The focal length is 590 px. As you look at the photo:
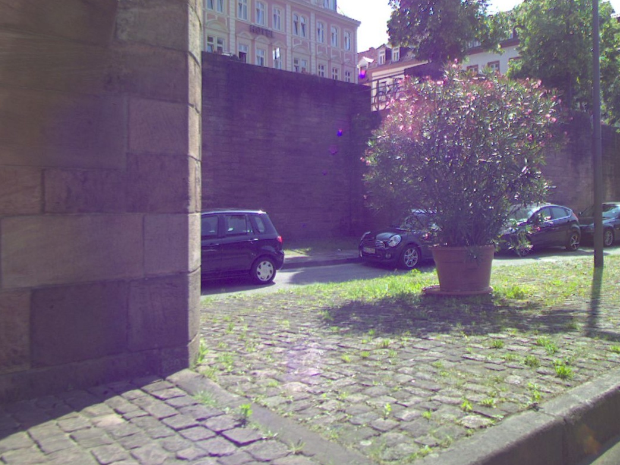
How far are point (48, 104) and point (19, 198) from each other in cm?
50

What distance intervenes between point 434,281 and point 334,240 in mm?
11373

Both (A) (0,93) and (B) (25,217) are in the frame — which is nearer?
(A) (0,93)

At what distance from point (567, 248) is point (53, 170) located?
18.5 m

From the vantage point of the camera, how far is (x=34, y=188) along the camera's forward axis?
3.14 metres

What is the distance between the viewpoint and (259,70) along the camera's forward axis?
18.6m

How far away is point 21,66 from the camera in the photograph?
2911 mm

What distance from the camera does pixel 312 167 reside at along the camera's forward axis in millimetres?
20214

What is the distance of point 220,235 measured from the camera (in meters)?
11.7

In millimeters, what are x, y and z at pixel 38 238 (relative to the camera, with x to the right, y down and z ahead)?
(-1447, 26, 3158)

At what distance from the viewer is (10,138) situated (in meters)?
3.07

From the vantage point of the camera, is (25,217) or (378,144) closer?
(25,217)

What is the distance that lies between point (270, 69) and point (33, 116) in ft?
54.1

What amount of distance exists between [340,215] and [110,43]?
1780 cm

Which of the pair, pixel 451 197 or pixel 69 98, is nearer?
pixel 69 98

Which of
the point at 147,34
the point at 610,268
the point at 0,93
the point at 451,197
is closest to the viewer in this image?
the point at 0,93

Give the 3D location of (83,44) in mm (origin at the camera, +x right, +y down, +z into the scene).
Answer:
(-1191, -953, 3050)

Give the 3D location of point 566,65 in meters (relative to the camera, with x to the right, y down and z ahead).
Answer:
(11.58, -7.28, 26.19)

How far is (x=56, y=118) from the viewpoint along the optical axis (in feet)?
10.3

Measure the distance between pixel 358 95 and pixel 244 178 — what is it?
590cm

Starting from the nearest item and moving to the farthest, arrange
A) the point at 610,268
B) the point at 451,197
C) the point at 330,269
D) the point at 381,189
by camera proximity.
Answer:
the point at 451,197 < the point at 381,189 < the point at 610,268 < the point at 330,269

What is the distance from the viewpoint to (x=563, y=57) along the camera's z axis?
94.1 feet

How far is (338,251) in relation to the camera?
17.0 metres
